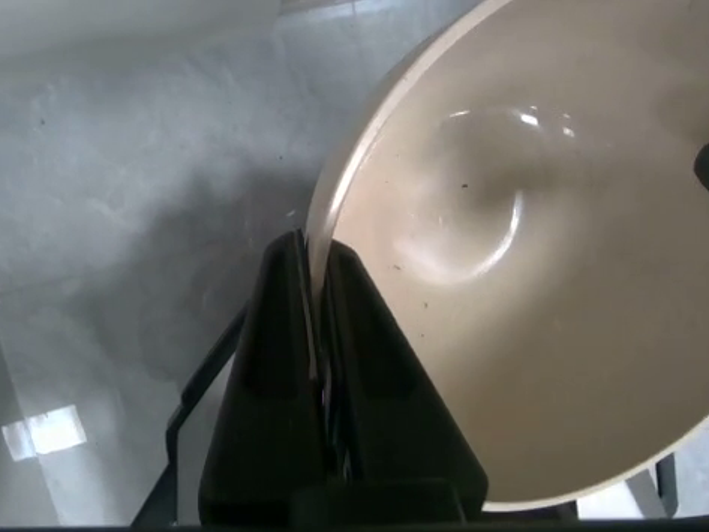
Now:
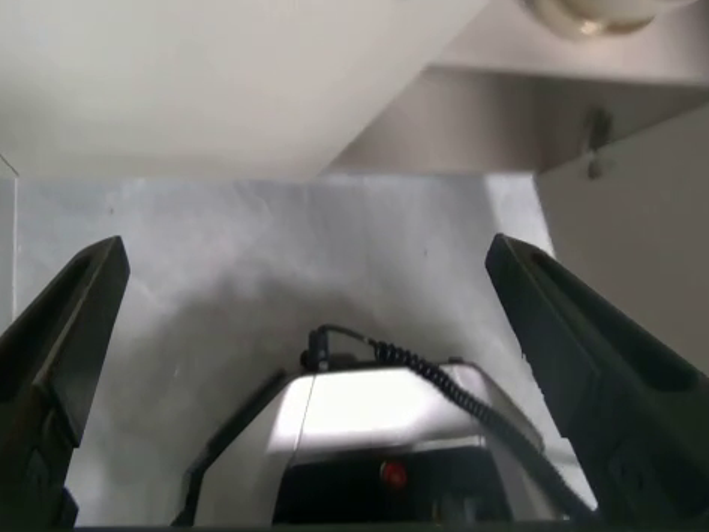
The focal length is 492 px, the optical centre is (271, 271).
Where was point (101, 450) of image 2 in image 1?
[104, 385]
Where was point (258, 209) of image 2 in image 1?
[220, 80]
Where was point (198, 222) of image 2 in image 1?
[149, 114]
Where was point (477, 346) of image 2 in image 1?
hidden
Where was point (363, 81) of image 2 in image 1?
out of view
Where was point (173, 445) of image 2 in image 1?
[177, 370]
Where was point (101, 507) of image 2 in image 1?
[119, 437]
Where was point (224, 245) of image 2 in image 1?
[186, 136]
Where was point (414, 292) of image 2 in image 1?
hidden
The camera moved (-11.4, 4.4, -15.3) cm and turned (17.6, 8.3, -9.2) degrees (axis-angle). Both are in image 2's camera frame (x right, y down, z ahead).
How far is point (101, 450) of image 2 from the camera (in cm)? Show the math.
Match in image 1: (104, 385)
Lens distortion: small
Without the rotation = (104, 385) rotated by (-17.6, -8.3, 9.2) degrees = (-42, 535)
Shift in x = -42 - 101 = -143 px
Pixels from centre = -42 - 271 = -313 px
Depth = (focal length * move right - pixels from centre * move ahead) / shift = (492 * (-11.4) - (-313) * (-15.3)) / (-143) = (-5608.8 - 4788.9) / (-143) = -10397.7 / (-143) = 72.7 cm
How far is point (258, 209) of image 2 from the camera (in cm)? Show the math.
Match in image 1: (220, 80)
Lens distortion: small
Without the rotation = (220, 80) rotated by (-17.6, -8.3, 9.2) degrees = (171, 226)
Shift in x = 171 - 258 = -87 px
Pixels from centre = 171 - 271 = -100 px
Depth = (focal length * move right - pixels from centre * move ahead) / shift = (492 * (-11.4) - (-100) * (-15.3)) / (-87) = (-5608.8 - 1530) / (-87) = -7138.8 / (-87) = 82.1 cm
